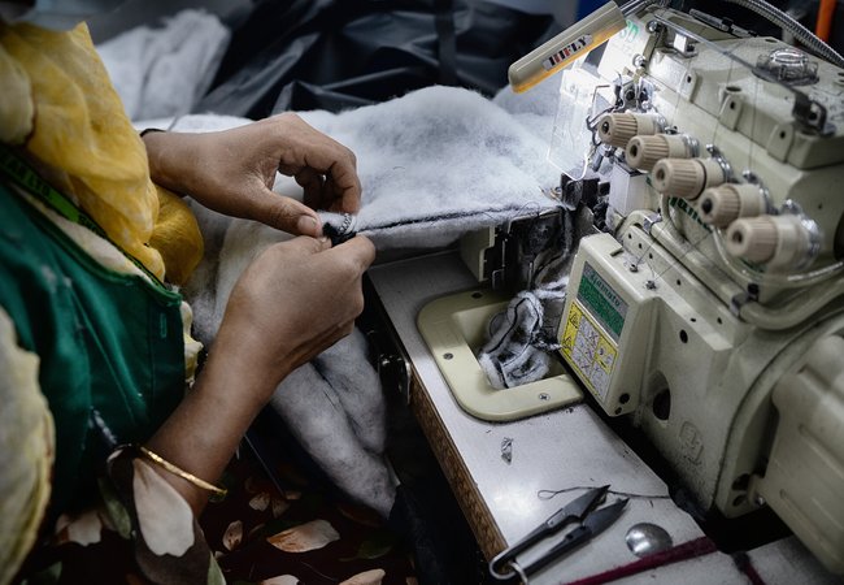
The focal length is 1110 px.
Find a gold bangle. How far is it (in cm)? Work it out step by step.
Pixel: (182, 473)
Edges: (138, 447), (225, 495)
Size in pixels = √((225 − 138)² + (495 − 447)²) = 99 px
Physical size ≈ 6.2 cm
Distance from the camera = focal length × physical size / size in pixels = 1110 × 6.2 / 99 = 69.5 cm
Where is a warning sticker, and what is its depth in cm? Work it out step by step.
Pixel: (588, 350)
Edges: (571, 303), (605, 399)
Size in pixels = √((605 − 571)² + (399 − 303)²) = 102 px
Physical size ≈ 7.1 cm
Distance from the camera = focal length × physical size / size in pixels = 1110 × 7.1 / 102 = 77.3 cm
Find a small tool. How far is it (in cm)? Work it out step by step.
Pixel: (557, 524)
Edges: (491, 573), (626, 498)
Size in pixels = √((626 − 491)² + (573 − 498)²) = 154 px
Physical size ≈ 9.8 cm
Distance from the camera = focal length × physical size / size in pixels = 1110 × 9.8 / 154 = 70.6 cm
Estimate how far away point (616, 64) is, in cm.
78.4
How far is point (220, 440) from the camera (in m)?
0.683
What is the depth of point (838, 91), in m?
0.669
